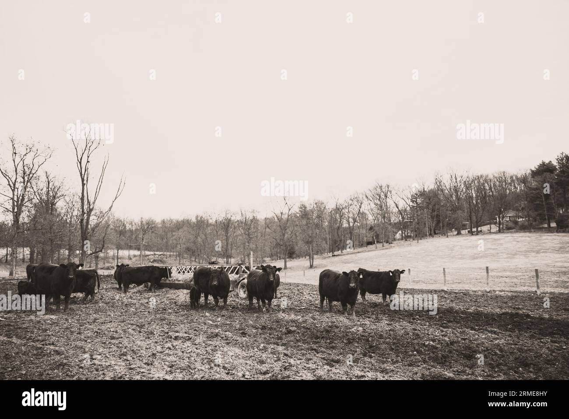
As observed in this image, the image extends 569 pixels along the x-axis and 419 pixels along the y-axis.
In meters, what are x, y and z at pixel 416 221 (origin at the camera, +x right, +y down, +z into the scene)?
(25.95, 2.45, 65.94)

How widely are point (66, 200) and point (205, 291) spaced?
32225 millimetres

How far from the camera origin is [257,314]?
1191 centimetres

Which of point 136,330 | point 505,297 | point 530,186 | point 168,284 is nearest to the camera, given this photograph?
point 136,330

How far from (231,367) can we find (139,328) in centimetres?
459

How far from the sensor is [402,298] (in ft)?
48.4

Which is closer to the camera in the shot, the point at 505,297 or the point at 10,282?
the point at 505,297

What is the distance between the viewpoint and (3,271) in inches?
1506

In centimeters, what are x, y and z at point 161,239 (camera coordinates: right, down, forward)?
(-2914, 712, 7956)

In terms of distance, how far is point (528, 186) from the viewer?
54938 millimetres

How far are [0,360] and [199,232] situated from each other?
6368 cm

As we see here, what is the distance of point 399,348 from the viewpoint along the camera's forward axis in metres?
7.59

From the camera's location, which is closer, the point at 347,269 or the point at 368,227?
the point at 347,269

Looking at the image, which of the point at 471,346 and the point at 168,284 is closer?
the point at 471,346

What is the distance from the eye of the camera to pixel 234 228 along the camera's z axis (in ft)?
219

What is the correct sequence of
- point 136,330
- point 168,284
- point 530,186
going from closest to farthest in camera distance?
point 136,330, point 168,284, point 530,186

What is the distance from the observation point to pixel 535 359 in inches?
264

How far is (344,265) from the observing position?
4278 cm

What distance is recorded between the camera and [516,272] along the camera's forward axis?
82.5ft

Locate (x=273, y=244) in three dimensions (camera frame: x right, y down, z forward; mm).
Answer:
(-2335, 7672, 73000)

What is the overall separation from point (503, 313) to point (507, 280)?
13110mm

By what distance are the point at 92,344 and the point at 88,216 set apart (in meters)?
20.3
